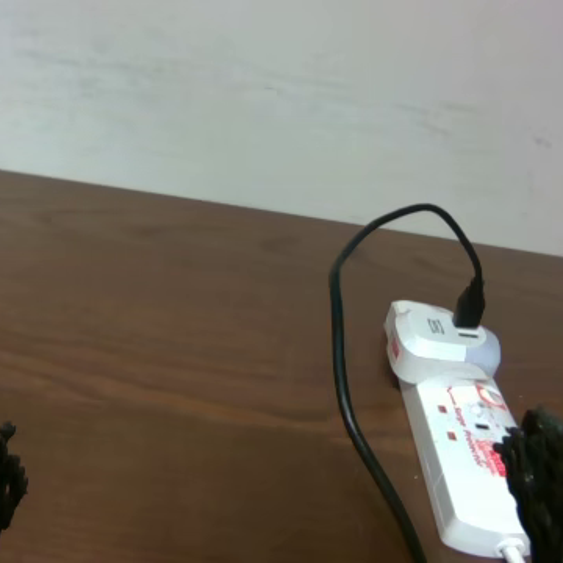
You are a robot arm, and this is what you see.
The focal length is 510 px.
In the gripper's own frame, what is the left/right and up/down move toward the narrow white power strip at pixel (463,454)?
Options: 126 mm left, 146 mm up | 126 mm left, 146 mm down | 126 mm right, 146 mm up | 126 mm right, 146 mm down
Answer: 126 mm right, 146 mm down
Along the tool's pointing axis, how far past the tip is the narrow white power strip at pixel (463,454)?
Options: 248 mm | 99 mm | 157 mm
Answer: 157 mm
